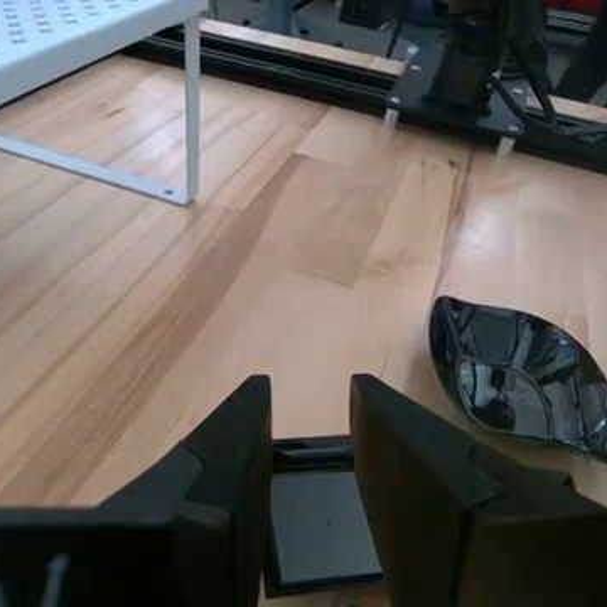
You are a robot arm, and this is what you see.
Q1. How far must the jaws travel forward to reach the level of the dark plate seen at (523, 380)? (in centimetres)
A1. approx. 13.1 cm

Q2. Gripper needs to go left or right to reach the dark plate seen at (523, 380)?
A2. right

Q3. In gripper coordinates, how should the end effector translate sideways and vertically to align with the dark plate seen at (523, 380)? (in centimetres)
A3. 11.0 cm right, 6.2 cm down

